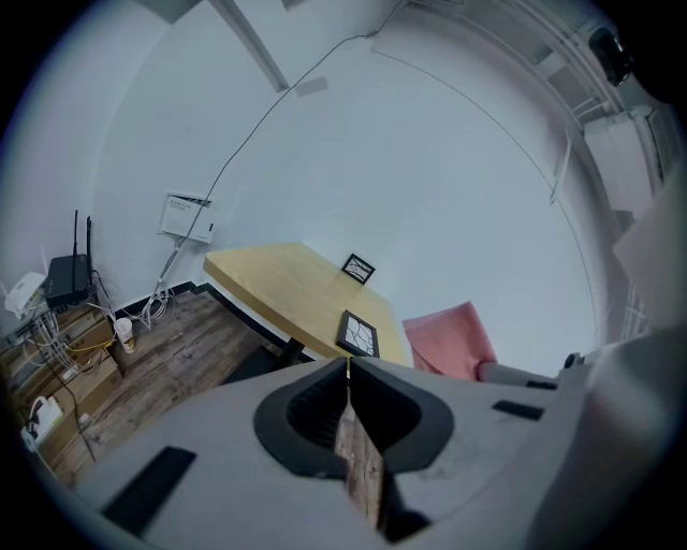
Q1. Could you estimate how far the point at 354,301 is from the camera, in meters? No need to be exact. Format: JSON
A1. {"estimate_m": 0.59}

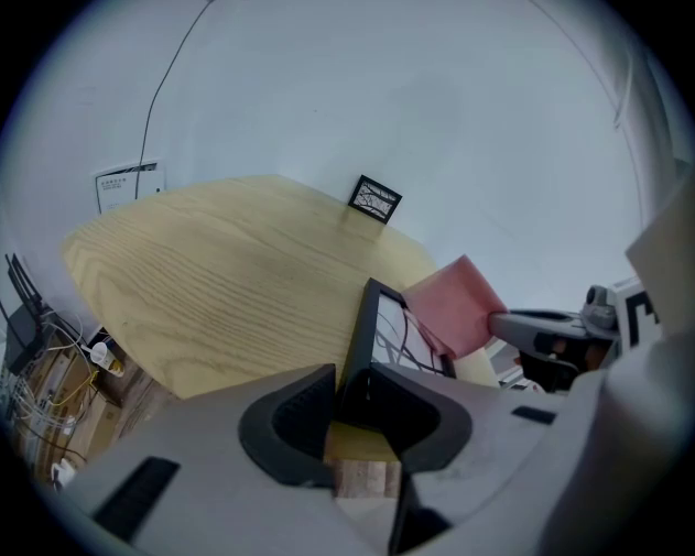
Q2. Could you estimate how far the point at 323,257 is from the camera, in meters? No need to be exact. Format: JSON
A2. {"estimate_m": 0.22}

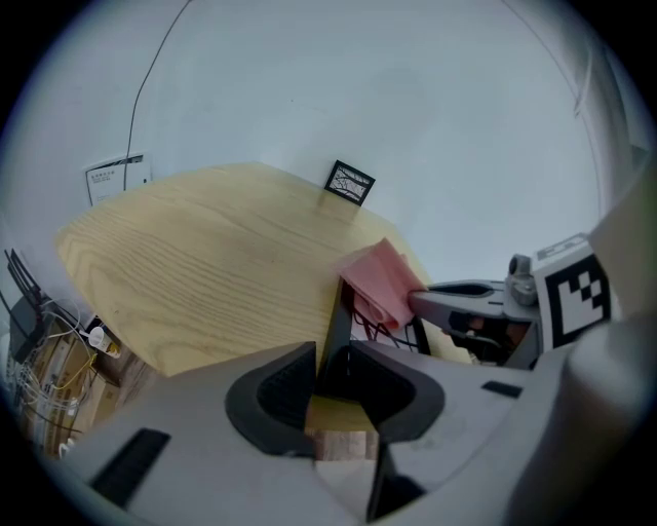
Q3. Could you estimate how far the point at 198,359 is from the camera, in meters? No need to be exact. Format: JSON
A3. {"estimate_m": 0.07}

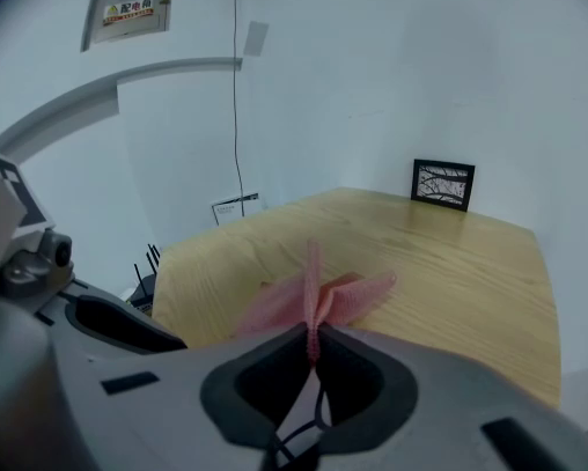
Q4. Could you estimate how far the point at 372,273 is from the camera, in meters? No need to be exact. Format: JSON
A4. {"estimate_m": 0.19}

